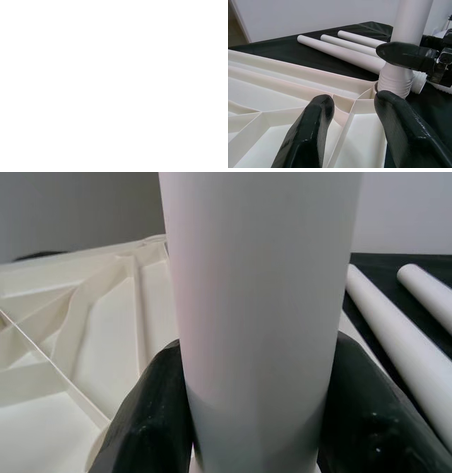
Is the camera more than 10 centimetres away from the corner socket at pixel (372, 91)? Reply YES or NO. YES.
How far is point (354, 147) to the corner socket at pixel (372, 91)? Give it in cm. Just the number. 9.6
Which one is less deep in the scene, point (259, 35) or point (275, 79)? point (275, 79)
